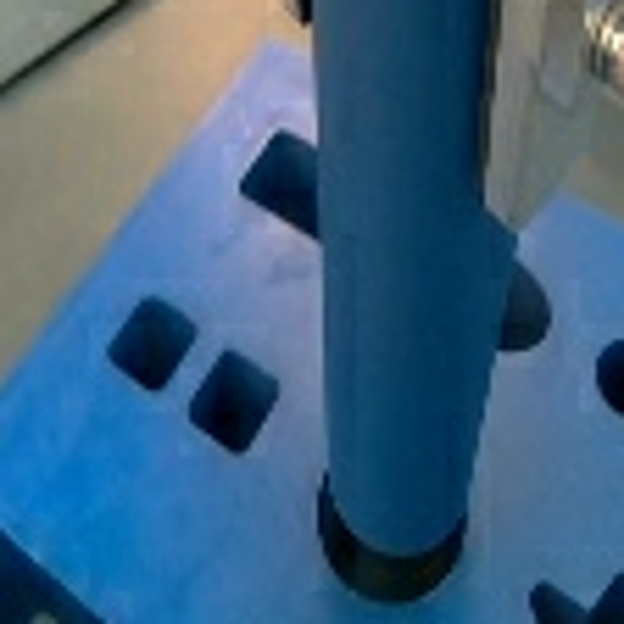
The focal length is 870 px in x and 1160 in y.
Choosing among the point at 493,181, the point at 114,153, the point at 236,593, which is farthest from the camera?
the point at 114,153

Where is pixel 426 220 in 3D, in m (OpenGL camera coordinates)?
(0.018, 0.011, -0.135)

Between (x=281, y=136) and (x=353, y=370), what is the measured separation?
0.167 m

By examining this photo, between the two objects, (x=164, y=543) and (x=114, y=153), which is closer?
(x=164, y=543)

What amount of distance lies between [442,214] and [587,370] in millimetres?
153

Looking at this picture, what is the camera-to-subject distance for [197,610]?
24.6 centimetres

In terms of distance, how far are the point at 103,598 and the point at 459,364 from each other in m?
0.132

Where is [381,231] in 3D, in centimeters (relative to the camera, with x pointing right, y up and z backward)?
(1.1, 1.0, -14.0)

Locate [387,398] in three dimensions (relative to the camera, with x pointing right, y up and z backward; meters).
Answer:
(0.015, -0.012, -0.170)

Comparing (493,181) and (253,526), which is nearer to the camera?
(493,181)

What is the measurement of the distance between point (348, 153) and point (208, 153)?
19.1 cm

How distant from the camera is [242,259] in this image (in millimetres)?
299

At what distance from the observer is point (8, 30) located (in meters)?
0.412

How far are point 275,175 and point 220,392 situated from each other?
0.244ft

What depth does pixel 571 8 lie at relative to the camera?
10.3 centimetres

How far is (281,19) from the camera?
0.426 metres

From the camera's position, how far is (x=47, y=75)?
418 millimetres

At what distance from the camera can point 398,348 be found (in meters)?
0.158

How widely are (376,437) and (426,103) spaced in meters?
0.074

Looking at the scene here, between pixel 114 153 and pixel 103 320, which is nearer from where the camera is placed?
pixel 103 320

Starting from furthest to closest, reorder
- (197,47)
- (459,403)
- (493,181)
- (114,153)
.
1. (197,47)
2. (114,153)
3. (459,403)
4. (493,181)

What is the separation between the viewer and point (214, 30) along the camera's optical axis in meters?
0.426

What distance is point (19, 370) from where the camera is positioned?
286 millimetres
